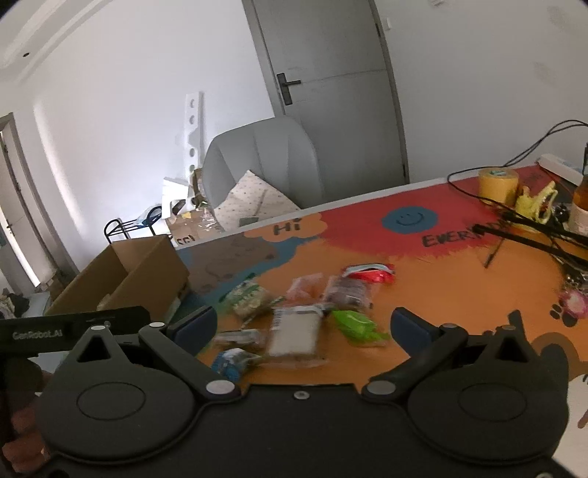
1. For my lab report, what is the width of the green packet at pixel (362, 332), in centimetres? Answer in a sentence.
The green packet at pixel (362, 332) is roughly 2.8 centimetres across.
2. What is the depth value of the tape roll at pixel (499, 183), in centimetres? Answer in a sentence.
The depth of the tape roll at pixel (499, 183) is 36.3 centimetres.
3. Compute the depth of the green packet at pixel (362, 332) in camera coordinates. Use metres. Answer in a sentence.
Along the camera's viewing axis, the green packet at pixel (362, 332) is 0.234 metres out.
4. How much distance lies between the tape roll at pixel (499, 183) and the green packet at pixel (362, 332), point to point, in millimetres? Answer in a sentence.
Taking depth into account, the tape roll at pixel (499, 183) and the green packet at pixel (362, 332) are 352 millimetres apart.
